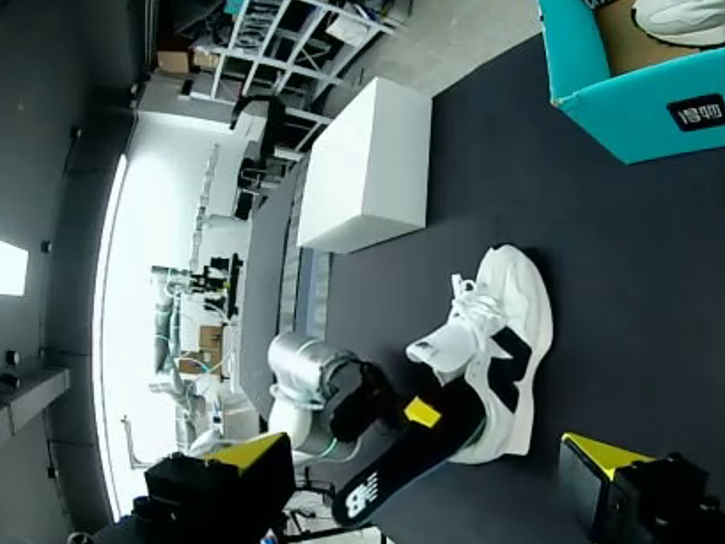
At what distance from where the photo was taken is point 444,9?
7.467 feet

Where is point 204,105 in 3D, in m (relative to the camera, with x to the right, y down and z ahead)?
(-2.261, -2.309, 4.491)

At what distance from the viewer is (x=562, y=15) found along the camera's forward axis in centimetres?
31.8

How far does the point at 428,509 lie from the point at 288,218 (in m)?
1.447

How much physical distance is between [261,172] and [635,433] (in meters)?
3.844

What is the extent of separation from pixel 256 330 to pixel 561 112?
197.7 centimetres

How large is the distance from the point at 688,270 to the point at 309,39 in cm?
459.9

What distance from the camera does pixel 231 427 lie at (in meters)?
4.112

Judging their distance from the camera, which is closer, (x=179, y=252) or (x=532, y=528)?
(x=532, y=528)

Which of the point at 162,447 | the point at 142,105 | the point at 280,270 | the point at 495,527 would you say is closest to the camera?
the point at 495,527

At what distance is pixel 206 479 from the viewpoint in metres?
0.066

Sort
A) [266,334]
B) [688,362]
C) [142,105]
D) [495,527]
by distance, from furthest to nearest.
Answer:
1. [142,105]
2. [266,334]
3. [495,527]
4. [688,362]

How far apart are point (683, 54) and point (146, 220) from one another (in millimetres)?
5095

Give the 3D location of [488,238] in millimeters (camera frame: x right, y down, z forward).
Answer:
(194, -54, 554)

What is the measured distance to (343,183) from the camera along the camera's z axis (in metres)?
0.748

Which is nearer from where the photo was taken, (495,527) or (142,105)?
(495,527)

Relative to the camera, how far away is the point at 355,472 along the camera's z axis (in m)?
0.856

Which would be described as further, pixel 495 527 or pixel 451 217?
pixel 451 217

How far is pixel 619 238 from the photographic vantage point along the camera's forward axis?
353 millimetres

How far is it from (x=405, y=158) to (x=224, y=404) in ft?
14.160

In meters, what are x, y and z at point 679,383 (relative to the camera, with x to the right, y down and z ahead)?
(0.314, 0.108, 0.260)

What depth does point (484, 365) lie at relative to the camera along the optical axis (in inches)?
16.04

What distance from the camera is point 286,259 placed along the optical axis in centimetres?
165.2
